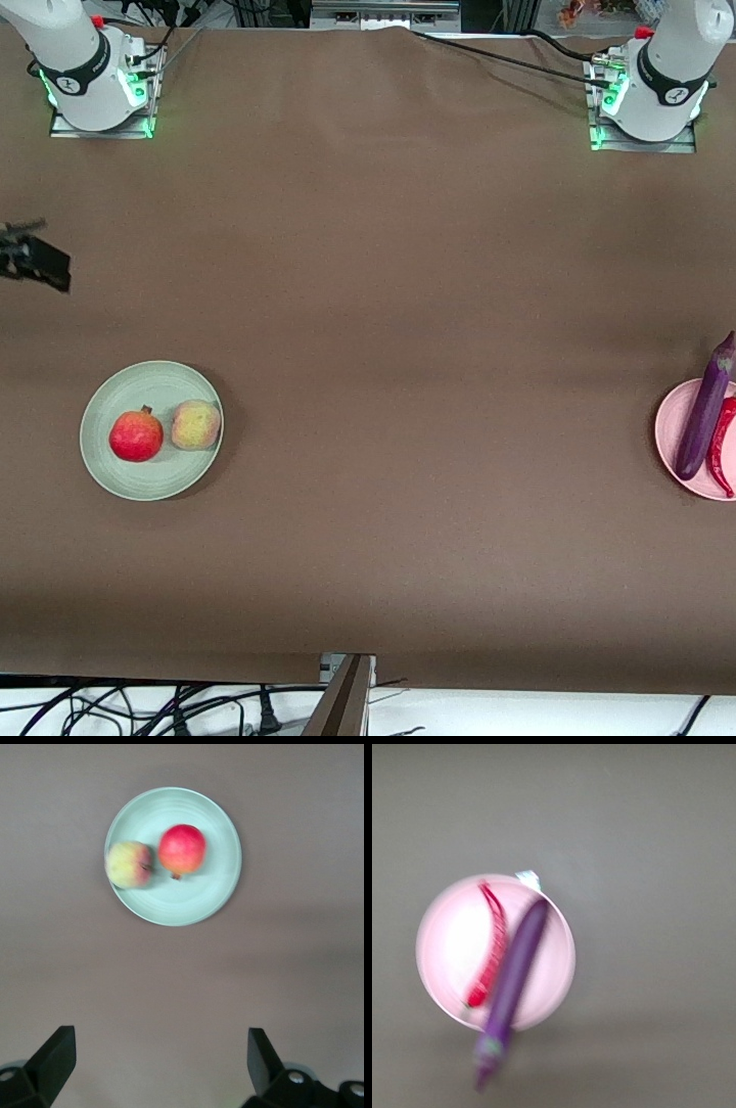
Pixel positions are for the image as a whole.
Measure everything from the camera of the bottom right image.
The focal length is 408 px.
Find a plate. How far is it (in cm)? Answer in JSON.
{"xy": [440, 954], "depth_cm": 53.5}
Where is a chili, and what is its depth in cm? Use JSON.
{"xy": [499, 933], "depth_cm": 53.4}
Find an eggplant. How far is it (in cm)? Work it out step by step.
Location: (513, 976)
Edges: (478, 1090), (535, 901)
Size in pixels = sqrt((535 - 478)^2 + (1090 - 901)^2) = 197 px
Physical size ≈ 26.4 cm
Depth = focal length * physical size / size in pixels = 408 * 26.4 / 197 = 54.7 cm
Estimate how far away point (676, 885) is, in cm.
52.6
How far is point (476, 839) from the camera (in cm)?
52.7
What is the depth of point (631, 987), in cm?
54.3
